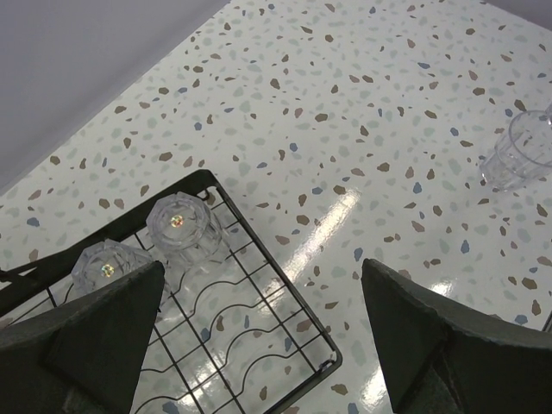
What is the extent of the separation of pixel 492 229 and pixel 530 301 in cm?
10.0

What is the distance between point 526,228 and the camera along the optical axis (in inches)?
18.16

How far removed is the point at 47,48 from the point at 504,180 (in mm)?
658

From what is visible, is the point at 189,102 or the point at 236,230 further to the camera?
the point at 189,102

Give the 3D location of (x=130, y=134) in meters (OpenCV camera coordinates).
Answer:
(-0.241, -0.121, 0.535)

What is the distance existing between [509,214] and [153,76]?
23.71 inches

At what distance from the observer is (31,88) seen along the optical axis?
1.523ft

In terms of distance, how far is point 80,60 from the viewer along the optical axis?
496 millimetres

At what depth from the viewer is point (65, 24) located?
1.477ft

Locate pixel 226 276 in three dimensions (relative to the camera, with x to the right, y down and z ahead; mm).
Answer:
(-73, 88, 445)

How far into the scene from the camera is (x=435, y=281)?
1.435 feet

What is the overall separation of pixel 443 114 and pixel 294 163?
256 millimetres

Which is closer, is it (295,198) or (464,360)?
(464,360)

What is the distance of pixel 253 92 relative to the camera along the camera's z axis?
0.560m

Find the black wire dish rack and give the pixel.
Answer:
(285, 297)

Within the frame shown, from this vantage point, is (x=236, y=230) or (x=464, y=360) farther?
(x=236, y=230)

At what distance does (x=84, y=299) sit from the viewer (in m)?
0.100

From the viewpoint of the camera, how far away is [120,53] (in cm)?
54.1
